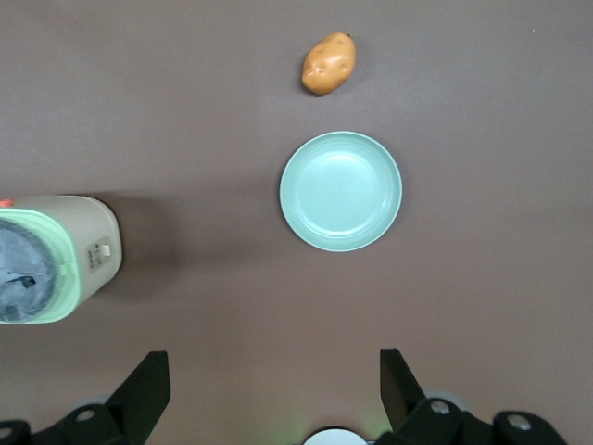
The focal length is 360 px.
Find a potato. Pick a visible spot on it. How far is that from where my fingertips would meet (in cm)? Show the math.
Where the fingertips would meet: at (278, 345), depth ≈ 15.5 cm
Potato: at (329, 64), depth ≈ 50.9 cm
Ahead = object depth - fingertip depth = 50.9 - 15.5 = 35.4 cm
Right of the fingertips ≈ 5.1 cm
Down from the fingertips ≈ -28.0 cm
Distance = sqrt(ahead^2 + right^2 + down^2) = sqrt(35.4^2 + 5.1^2 + (-28.0)^2) = 45.4 cm
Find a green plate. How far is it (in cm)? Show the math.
Location: (340, 191)
Edges: (279, 191), (402, 191)
Span in pixels = 402 - 279 = 123 px
Actual span ≈ 20.1 cm
Distance = focal length * actual span / span in pixels = 360 * 20.1 / 123 = 58.8 cm
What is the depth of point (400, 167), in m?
0.60
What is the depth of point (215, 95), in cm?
57.1
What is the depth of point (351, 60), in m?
0.52
